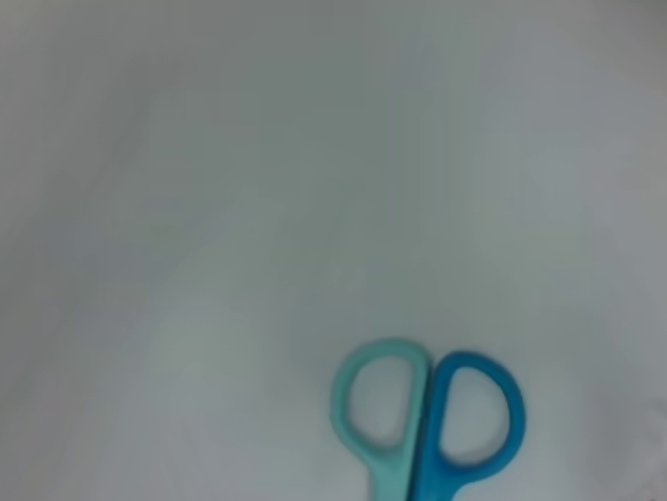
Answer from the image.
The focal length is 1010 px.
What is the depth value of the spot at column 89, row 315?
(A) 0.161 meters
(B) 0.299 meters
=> B
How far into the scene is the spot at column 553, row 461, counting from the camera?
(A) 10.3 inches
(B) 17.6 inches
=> A
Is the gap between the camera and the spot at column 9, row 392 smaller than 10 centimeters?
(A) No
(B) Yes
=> A
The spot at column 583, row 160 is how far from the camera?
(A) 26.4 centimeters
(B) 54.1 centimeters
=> A
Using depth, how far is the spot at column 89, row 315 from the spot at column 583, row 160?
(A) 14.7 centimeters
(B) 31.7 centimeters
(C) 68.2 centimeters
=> A
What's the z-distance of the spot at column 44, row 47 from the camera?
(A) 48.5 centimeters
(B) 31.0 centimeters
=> B
